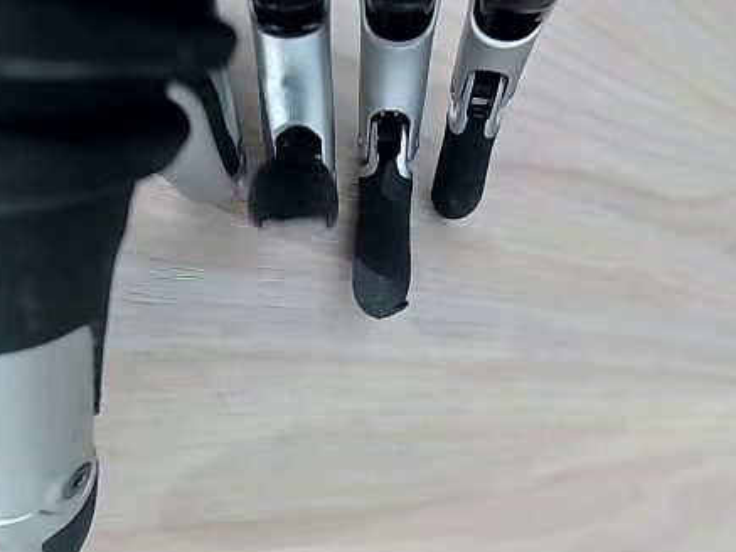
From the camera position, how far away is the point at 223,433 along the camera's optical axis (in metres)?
0.138

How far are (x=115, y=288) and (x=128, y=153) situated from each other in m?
0.079

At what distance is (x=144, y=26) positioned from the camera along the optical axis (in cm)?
4.7

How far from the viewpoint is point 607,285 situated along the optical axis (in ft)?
0.829

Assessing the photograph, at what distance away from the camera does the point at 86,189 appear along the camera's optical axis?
0.046 metres

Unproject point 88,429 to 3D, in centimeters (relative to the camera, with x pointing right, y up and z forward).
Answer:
(-3.7, -2.1, 6.8)

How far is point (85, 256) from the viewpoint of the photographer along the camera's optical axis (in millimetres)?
51

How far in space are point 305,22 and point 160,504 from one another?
12.1 centimetres

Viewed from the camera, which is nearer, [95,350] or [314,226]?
[95,350]

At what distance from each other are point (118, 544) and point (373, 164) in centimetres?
12.0

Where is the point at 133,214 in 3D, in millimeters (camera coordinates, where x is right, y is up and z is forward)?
(-55, 14, 117)

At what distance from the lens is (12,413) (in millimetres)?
54

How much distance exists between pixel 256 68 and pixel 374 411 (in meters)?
0.108

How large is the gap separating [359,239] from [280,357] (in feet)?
0.134

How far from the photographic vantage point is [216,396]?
137 millimetres

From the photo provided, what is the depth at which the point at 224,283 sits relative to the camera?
5.32 inches

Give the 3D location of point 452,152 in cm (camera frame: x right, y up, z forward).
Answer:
(2.6, 4.0, 17.4)

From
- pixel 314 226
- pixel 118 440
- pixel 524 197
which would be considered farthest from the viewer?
pixel 524 197

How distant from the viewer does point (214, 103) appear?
0.341ft

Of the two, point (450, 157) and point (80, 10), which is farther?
point (450, 157)

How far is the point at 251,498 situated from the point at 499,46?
0.446ft

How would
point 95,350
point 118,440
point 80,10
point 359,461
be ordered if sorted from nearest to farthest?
point 80,10 < point 95,350 < point 118,440 < point 359,461

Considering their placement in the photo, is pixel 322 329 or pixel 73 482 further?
pixel 322 329
